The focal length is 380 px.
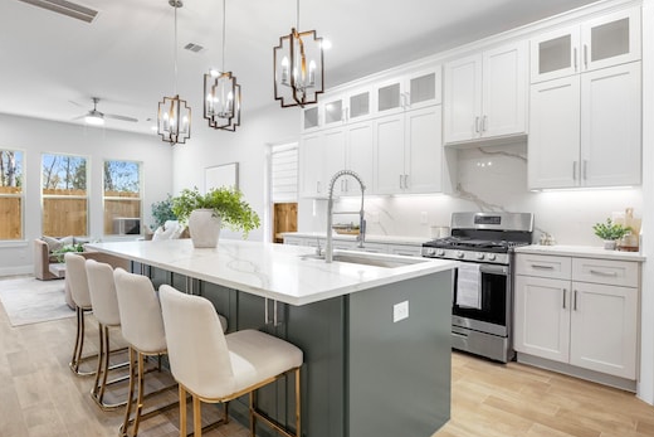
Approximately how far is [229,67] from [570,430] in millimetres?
4701

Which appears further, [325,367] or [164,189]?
[164,189]

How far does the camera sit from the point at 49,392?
2580 millimetres

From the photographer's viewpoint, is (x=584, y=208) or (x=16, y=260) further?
(x=16, y=260)

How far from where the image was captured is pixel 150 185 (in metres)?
8.71

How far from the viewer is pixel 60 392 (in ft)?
8.47

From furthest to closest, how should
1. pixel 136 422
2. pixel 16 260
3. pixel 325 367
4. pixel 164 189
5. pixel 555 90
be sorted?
pixel 164 189
pixel 16 260
pixel 555 90
pixel 136 422
pixel 325 367

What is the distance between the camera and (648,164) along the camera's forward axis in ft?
8.38

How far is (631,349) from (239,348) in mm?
2627

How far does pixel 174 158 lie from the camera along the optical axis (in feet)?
29.6

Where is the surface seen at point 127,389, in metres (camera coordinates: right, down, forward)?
(-1.38, 1.19, 2.63)

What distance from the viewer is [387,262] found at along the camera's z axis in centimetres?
239

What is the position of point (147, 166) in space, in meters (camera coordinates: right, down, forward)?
(-4.09, -1.17, 8.66)

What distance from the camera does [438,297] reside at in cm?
217

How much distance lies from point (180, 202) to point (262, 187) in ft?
12.1

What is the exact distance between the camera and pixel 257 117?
21.7 feet

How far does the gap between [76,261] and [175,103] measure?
1.63 metres

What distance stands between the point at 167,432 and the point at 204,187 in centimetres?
632

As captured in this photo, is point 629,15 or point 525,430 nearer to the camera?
point 525,430

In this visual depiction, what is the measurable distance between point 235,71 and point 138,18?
143cm

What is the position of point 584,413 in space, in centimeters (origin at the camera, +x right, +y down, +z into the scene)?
(158, 120, 239)

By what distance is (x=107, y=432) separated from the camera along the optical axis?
2.12 m

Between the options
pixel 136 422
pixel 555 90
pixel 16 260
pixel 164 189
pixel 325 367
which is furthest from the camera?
pixel 164 189
